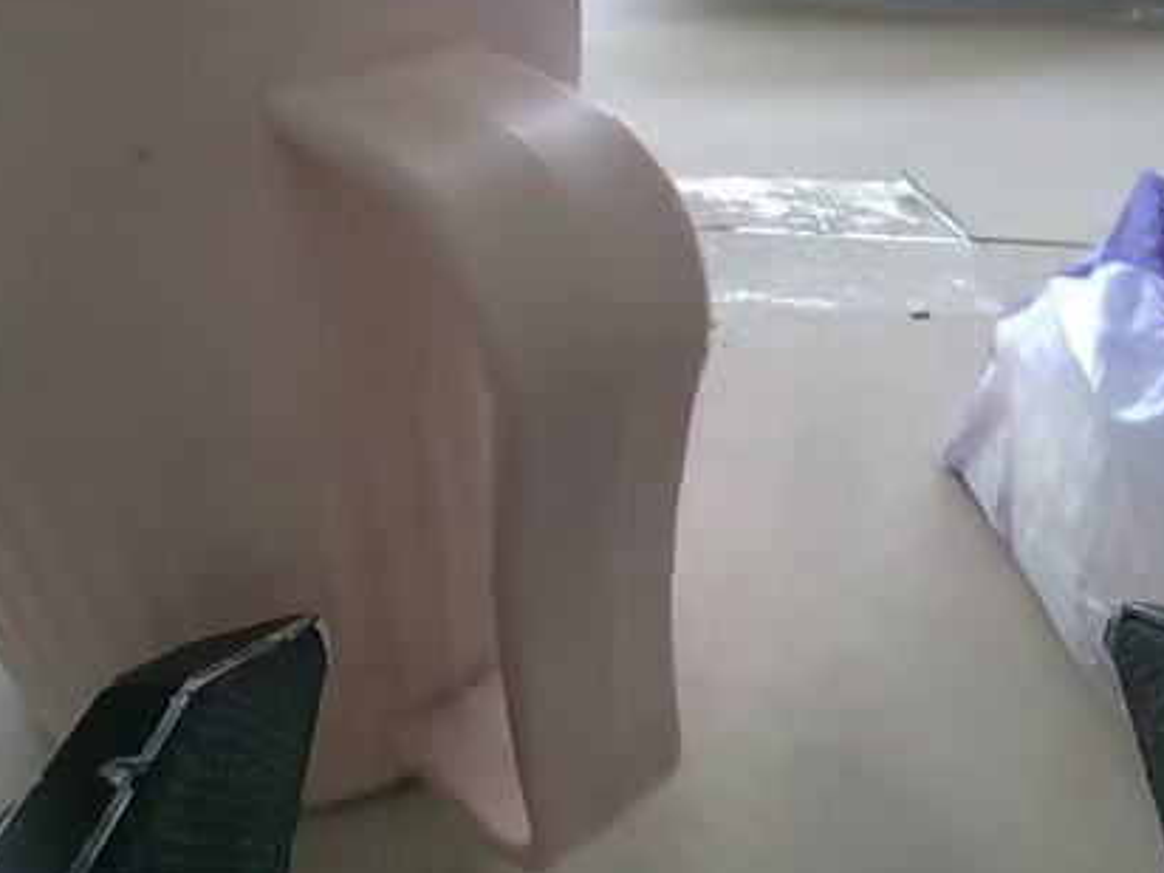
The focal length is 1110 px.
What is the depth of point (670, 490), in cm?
8.1
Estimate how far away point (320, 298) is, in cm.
8.5
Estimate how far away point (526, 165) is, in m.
0.072
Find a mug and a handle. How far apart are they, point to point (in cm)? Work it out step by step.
Mug: at (196, 216), depth ≈ 8.1 cm
Handle: at (560, 230), depth ≈ 7.1 cm
Gap across the image ≈ 2.7 cm
Depth gap = 8.1 − 7.1 = 1.0 cm
Total distance = √(gap across the image² + depth gap²) = √(2.7² + 1.0²) = 2.9 cm
